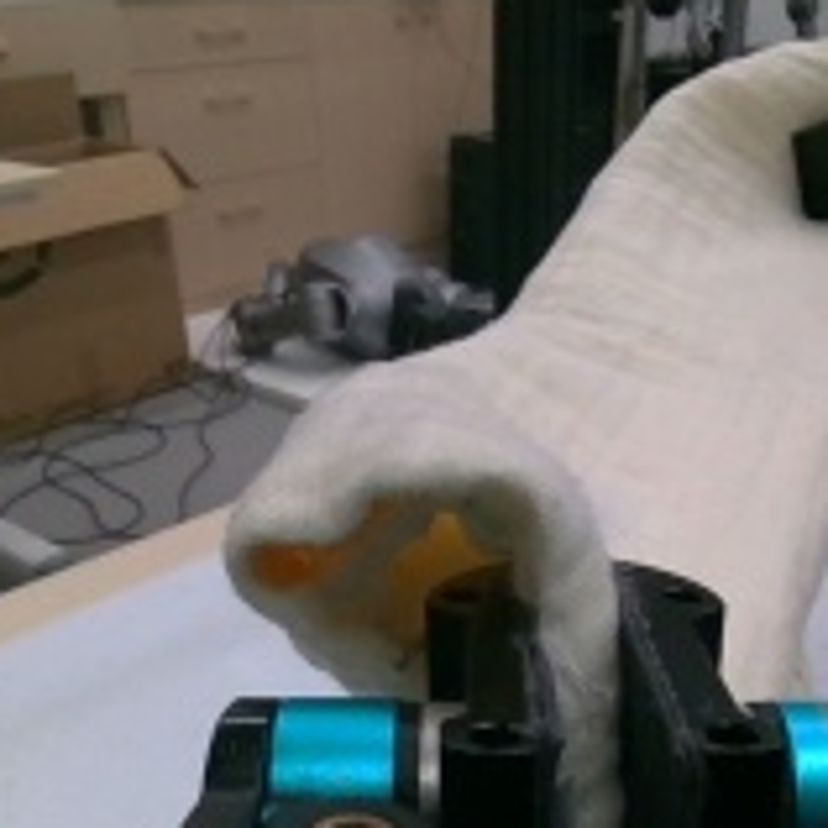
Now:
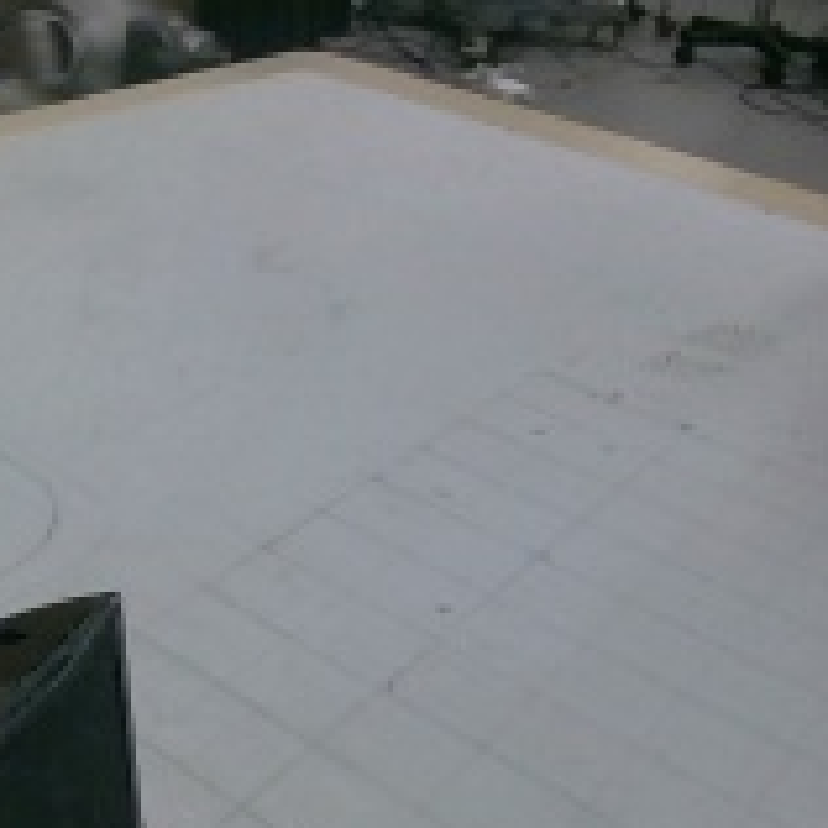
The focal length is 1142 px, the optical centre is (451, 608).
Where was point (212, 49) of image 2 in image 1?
[466, 299]
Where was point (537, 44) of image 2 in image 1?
hidden
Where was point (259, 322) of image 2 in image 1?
hidden
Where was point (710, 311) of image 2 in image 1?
out of view
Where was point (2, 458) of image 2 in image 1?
hidden
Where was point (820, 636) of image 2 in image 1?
out of view
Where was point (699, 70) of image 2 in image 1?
out of view
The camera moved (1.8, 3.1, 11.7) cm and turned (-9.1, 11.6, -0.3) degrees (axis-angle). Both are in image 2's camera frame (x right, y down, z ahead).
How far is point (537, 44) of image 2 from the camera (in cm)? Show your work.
Match in image 1: hidden, so can't triangulate
Estimated depth ≈ 340.1 cm
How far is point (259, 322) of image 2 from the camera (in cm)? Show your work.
Match in image 1: hidden, so can't triangulate
Estimated depth ≈ 34.5 cm
